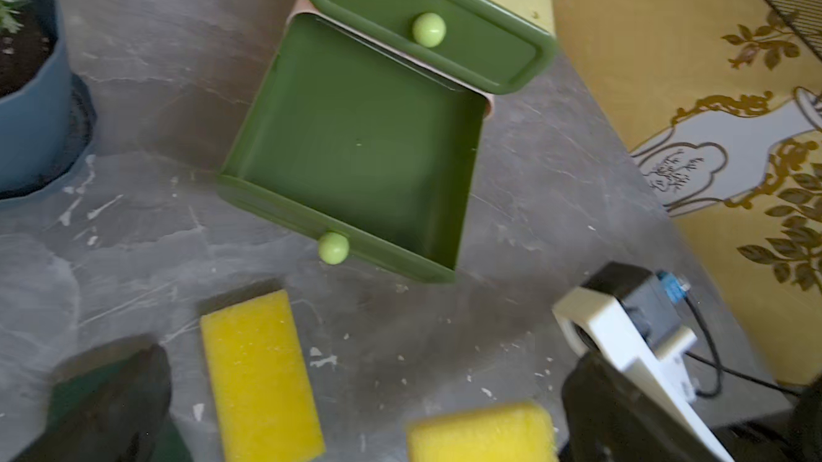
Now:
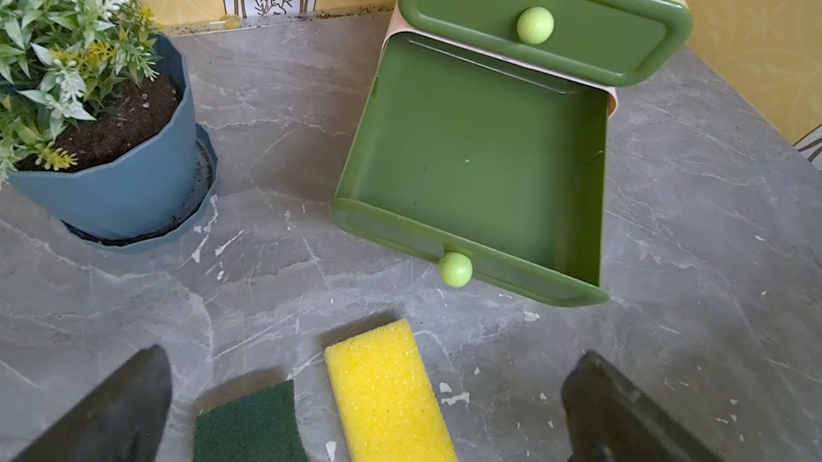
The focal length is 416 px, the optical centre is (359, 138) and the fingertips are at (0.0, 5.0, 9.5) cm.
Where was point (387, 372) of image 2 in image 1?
[260, 339]
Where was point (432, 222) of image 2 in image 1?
[315, 205]
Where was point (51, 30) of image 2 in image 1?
out of view
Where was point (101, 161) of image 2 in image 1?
out of view
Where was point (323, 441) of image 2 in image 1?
[190, 404]
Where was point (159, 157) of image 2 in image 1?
[20, 115]
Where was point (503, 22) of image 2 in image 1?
[401, 21]
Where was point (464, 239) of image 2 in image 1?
[342, 223]
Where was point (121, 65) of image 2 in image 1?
out of view
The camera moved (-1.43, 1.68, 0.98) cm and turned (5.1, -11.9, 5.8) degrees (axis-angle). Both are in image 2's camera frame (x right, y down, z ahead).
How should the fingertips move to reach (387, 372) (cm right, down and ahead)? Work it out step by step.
In image 1: (260, 339)
Lens distortion: small, but non-square pixels can throw off triangulation
Depth ≈ 30.9 cm
Right of the camera ≈ 2.0 cm
Down from the camera ≈ 16.3 cm
Offset = (right, down, depth) - fingertips = (2.0, 16.3, 30.9) - (0.0, 5.0, 9.5) = (2.0, 11.3, 21.4) cm
Between the fingers? no
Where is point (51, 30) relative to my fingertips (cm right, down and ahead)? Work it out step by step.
In image 1: out of view, so can't triangulate
Depth ≈ 24.1 cm
Right of the camera ≈ -17.9 cm
Down from the camera ≈ -5.9 cm
Offset = (right, down, depth) - fingertips = (-17.9, -5.9, 24.1) - (0.0, 5.0, 9.5) = (-17.9, -10.9, 14.6) cm
Between the fingers? no
